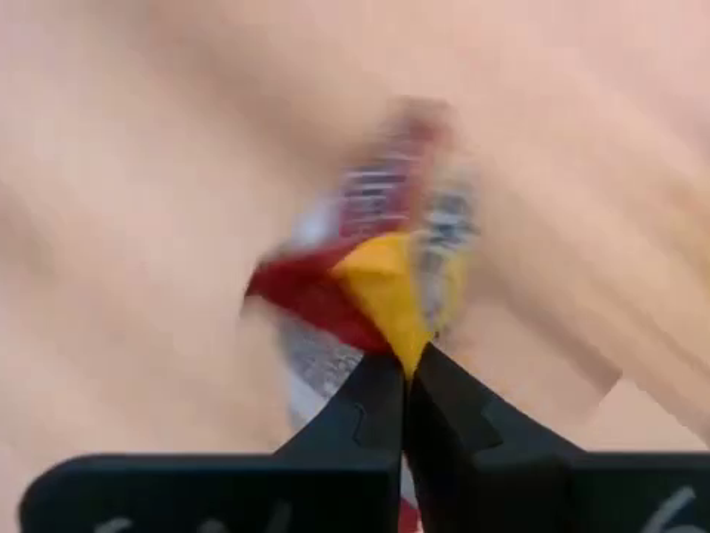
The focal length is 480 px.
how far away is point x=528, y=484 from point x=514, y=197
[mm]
208
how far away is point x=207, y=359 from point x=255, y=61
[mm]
146
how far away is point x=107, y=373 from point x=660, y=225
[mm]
282
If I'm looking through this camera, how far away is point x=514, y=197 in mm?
235
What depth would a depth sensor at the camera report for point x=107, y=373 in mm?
232
